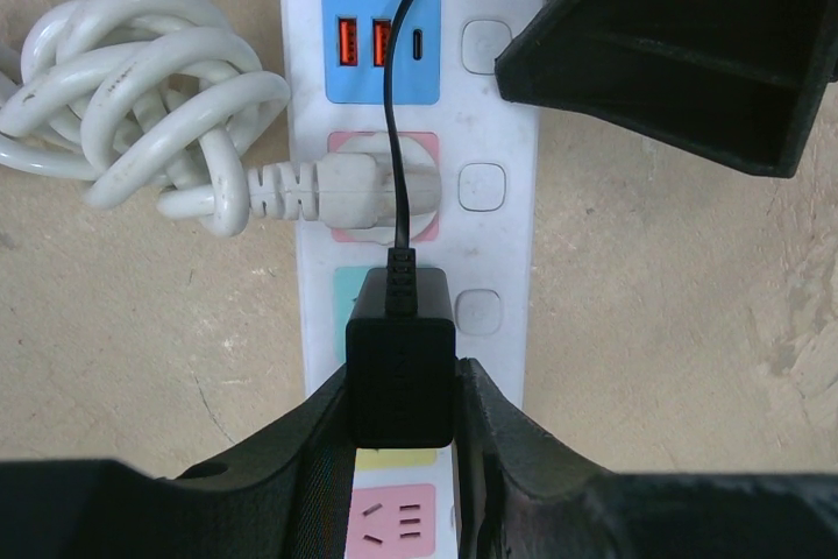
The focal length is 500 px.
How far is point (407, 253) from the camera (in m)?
0.13
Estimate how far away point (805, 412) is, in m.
0.24
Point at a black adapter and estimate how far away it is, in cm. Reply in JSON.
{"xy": [400, 326], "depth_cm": 11.6}
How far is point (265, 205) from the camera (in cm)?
12.4
